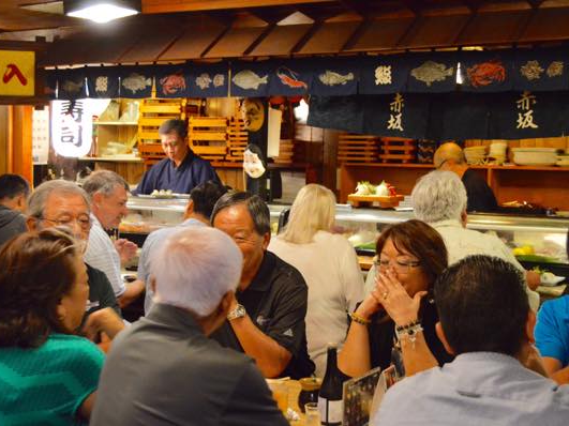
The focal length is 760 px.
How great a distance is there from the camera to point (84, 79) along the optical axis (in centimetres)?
866

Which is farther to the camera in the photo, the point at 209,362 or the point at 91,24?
the point at 91,24

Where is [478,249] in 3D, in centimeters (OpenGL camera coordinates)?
(106, -20, -417)

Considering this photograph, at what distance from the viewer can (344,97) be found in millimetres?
7362

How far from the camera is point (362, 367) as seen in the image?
3161 millimetres

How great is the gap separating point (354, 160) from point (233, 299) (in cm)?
783

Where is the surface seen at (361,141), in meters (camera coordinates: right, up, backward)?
(0.99, 0.91, -9.73)

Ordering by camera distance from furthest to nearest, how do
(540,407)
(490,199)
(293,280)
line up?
(490,199)
(293,280)
(540,407)

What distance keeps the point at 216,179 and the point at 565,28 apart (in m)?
3.86

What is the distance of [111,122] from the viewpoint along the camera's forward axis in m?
11.8

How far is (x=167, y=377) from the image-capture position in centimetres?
187

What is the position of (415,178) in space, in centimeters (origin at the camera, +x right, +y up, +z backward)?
(169, 45, -981)

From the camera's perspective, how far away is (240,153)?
10.5 meters

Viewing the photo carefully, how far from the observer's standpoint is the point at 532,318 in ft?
6.43

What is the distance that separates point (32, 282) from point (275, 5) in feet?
18.3

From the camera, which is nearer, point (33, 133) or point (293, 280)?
point (293, 280)

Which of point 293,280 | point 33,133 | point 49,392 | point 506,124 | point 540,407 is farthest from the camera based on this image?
point 33,133

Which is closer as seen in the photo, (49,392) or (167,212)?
(49,392)

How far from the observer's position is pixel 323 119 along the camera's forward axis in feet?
24.6

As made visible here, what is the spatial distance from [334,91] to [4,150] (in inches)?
223

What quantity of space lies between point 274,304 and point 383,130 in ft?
13.3

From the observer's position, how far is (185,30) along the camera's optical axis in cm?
799

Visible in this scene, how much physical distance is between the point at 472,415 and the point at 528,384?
16 cm
